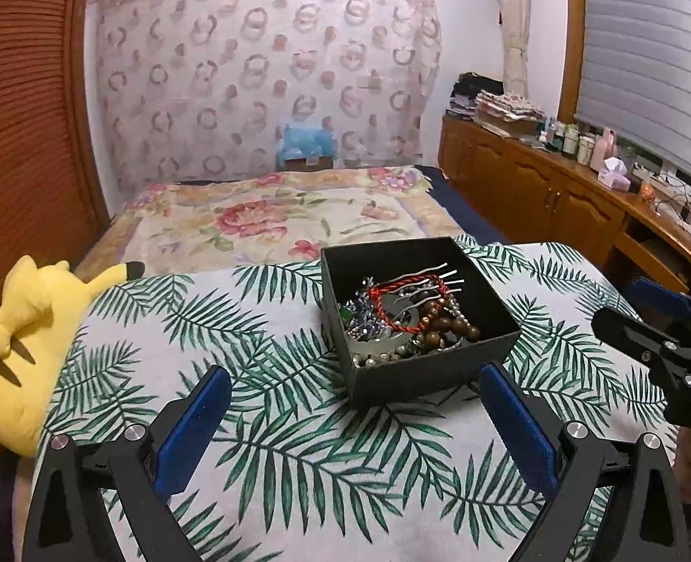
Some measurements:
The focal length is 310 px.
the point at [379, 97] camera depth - 179.3cm
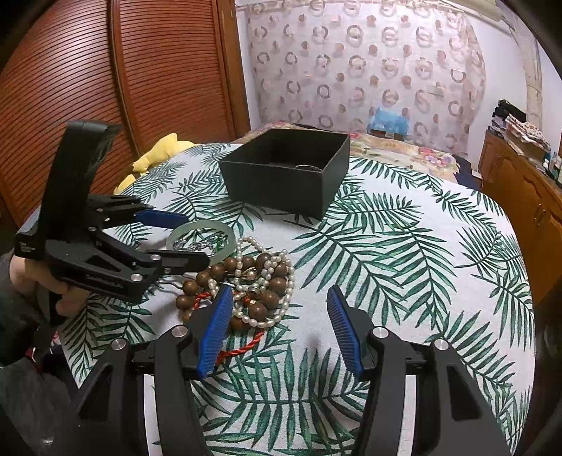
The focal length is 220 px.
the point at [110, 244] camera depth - 11.7cm
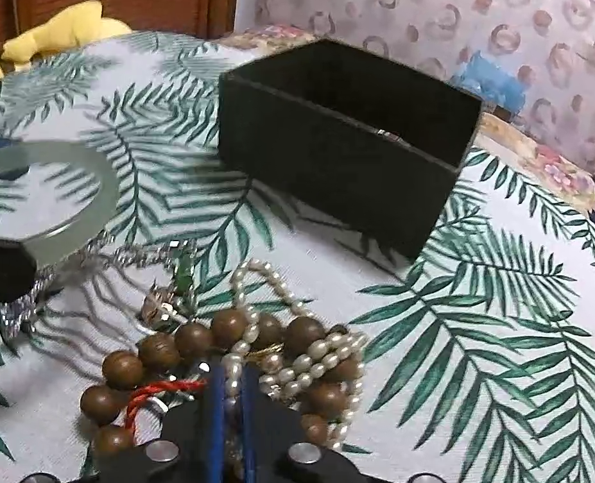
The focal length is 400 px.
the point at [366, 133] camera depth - 16.9cm
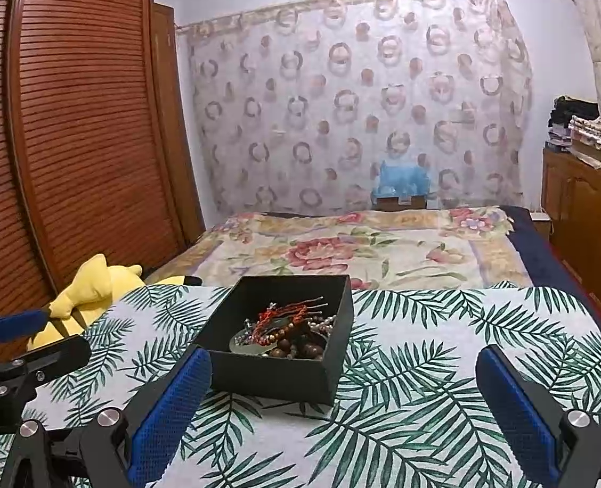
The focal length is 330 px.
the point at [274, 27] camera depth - 186.7cm
